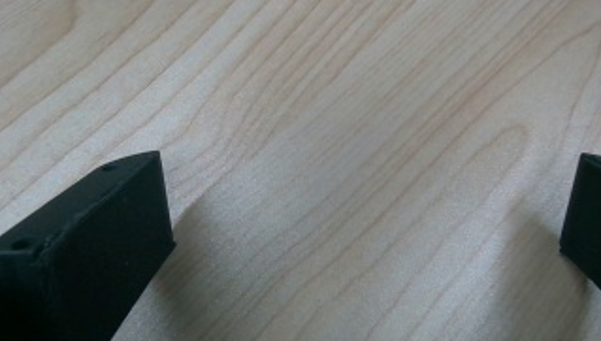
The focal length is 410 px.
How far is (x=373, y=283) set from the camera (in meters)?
0.093

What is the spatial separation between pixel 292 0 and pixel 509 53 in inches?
2.67

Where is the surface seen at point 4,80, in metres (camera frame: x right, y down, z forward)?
(-0.085, -0.026, 0.123)

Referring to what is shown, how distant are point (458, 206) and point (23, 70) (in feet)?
0.420

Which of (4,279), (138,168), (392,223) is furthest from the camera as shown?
(392,223)

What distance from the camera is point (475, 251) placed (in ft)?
0.309

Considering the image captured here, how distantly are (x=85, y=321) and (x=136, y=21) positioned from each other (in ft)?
0.316

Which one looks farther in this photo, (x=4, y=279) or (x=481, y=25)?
(x=481, y=25)

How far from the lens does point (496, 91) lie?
111 millimetres

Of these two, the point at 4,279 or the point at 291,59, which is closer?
the point at 4,279

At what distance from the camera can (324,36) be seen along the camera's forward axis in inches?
4.80

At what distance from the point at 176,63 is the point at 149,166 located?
0.170ft

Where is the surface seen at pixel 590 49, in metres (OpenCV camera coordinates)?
(0.087, -0.036, 0.114)

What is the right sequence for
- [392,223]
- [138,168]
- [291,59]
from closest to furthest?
1. [138,168]
2. [392,223]
3. [291,59]

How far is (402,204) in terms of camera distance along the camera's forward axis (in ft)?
0.328

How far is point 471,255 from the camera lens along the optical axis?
94 millimetres

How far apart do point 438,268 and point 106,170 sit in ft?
0.242

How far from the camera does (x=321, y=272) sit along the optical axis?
0.095 m

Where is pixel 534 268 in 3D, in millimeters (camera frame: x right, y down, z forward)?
(55, 23, 92)

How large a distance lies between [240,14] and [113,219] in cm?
8.1

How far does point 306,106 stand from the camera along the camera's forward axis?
113mm

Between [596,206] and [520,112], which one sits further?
[520,112]

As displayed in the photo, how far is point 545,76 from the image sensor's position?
0.366 feet
